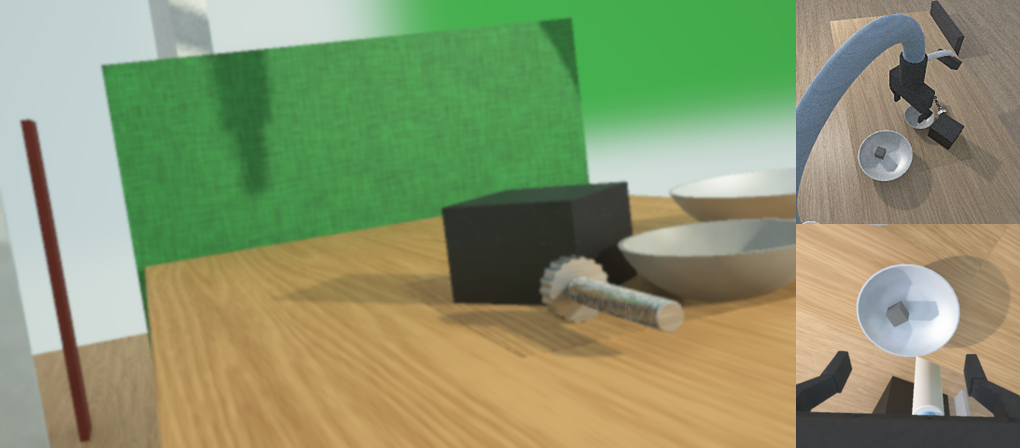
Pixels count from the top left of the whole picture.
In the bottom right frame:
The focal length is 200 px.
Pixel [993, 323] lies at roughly forty-two centimetres from the camera.
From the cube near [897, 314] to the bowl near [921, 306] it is five centimetres.
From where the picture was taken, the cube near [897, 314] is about thirty-eight centimetres away.
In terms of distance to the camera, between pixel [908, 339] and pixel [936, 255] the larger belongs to pixel [908, 339].
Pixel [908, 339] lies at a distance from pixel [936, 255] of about eighteen centimetres.
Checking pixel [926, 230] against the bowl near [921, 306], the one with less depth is pixel [926, 230].
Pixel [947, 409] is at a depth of one hundred sixty-one centimetres.
